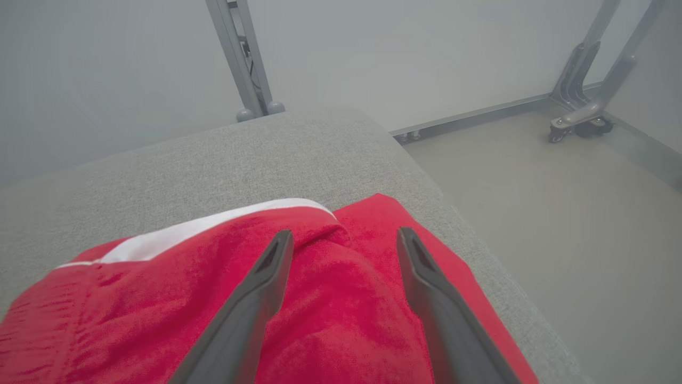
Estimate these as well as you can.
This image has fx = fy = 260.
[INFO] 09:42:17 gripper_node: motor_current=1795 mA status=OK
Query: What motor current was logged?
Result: The logged motor current was 1795 mA.
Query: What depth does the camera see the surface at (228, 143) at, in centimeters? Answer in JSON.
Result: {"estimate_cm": 27.4}
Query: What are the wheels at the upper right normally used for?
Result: They let the stand or panel they are fixed to roll across the floor.
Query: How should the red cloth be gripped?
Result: Pinch a raised fold gently.
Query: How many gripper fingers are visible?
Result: Two fingers.
